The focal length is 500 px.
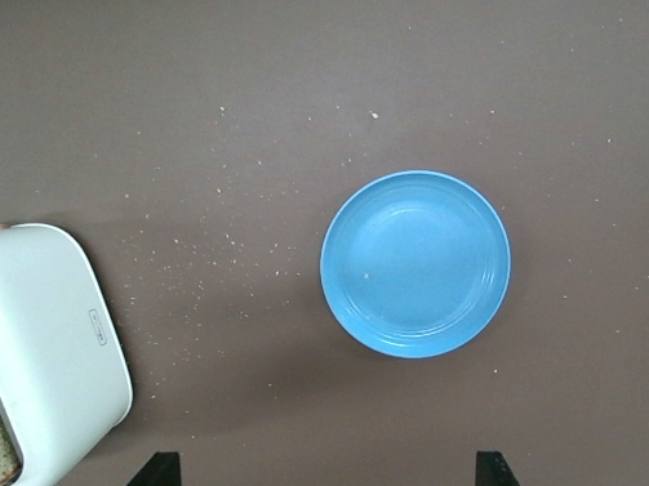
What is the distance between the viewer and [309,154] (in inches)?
20.68

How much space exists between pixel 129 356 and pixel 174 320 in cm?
6.6

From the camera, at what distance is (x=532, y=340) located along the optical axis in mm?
541

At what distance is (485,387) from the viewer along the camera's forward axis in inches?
21.62

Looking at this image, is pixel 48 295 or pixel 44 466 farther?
pixel 48 295

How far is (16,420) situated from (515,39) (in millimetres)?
563

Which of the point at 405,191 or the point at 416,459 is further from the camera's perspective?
the point at 416,459

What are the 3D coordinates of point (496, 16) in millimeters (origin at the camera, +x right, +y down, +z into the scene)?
(173, -228, 503)

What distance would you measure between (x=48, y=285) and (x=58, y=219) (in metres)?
0.11

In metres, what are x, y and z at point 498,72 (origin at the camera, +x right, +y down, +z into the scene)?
(0.179, -0.174, 0.509)

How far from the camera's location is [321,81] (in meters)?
0.52

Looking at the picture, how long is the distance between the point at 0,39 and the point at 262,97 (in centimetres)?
25.7

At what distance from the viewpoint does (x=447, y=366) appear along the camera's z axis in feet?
1.80

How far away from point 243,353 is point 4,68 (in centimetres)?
37.0

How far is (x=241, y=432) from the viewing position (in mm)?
564

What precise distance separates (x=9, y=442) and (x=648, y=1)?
71.0cm

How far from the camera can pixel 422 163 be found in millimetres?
522

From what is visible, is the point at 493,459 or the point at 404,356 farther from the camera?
the point at 404,356

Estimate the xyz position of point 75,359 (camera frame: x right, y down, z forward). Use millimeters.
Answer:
(-223, 105, 458)

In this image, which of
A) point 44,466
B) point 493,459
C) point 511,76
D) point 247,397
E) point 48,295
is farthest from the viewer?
point 247,397

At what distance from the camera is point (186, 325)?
550 millimetres

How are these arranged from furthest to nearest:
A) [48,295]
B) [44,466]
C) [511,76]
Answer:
[511,76]
[48,295]
[44,466]

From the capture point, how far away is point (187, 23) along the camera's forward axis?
51.4 cm
